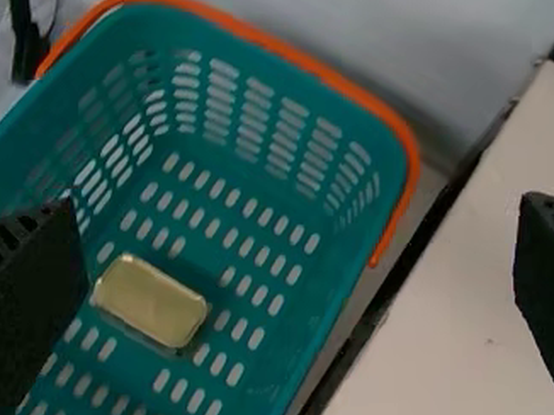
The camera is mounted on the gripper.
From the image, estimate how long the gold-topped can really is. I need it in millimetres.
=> Somewhere around 94 millimeters.
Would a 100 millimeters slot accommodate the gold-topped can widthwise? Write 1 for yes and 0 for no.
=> 1
